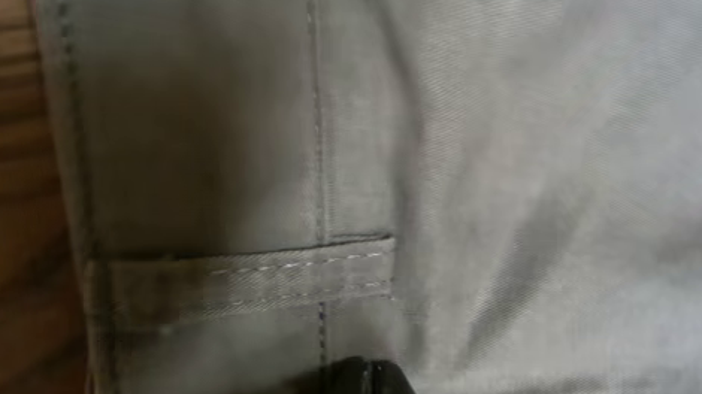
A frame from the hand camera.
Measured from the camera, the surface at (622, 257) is 116 mm away.
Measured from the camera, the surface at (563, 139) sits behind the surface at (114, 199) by 28 mm.
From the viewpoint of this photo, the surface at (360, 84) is 90 mm away.
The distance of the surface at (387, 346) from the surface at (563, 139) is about 60 mm.
